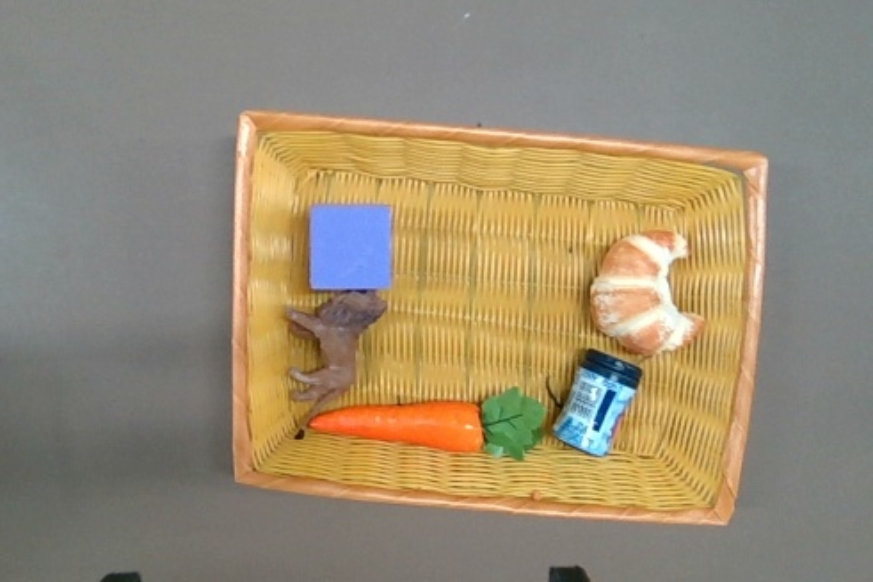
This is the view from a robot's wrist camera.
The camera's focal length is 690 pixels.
Give the pixel coordinates of a yellow basket. If something is missing from the image, reply skip.
Answer: 498,139
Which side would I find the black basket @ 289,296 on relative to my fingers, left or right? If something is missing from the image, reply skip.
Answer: skip
